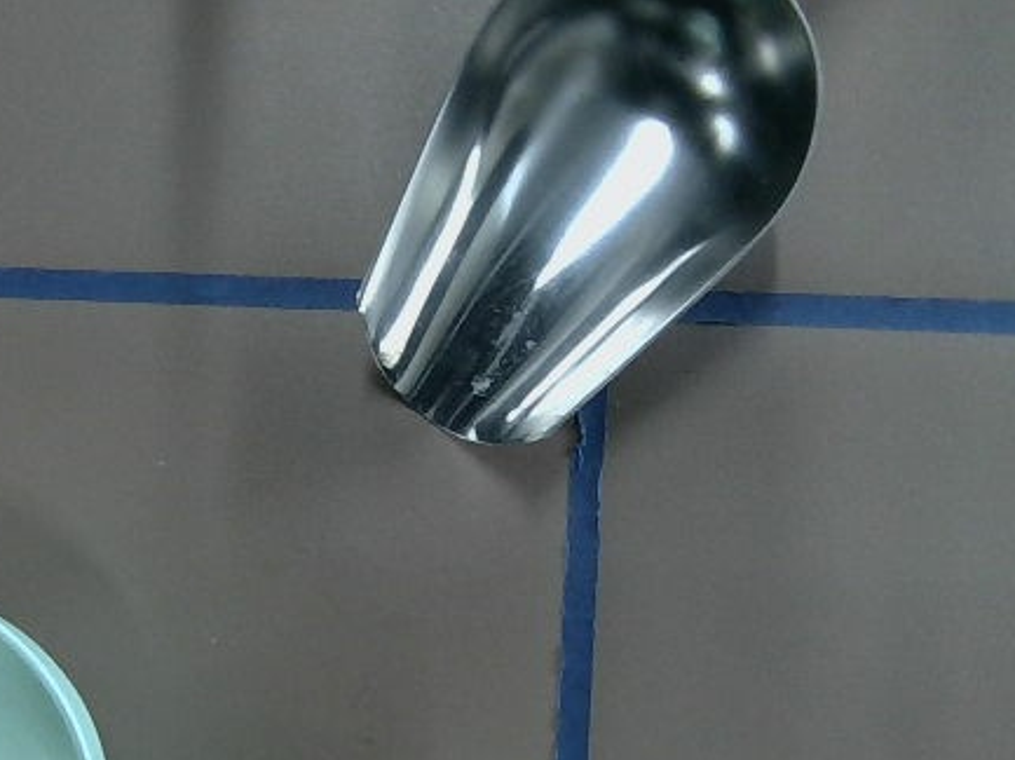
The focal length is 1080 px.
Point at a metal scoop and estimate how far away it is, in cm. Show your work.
Location: (624, 127)
Opposite edges: (441, 115), (734, 262)
Span in pixels = sqrt((734 - 441)^2 + (262 - 115)^2) = 328 px
Physical span: about 9.2 cm
Depth = focal length * physical span / span in pixels = 1080 * 9.2 / 328 = 30.3 cm
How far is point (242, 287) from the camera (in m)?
0.344
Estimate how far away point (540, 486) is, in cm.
33.3
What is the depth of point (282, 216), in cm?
34.4
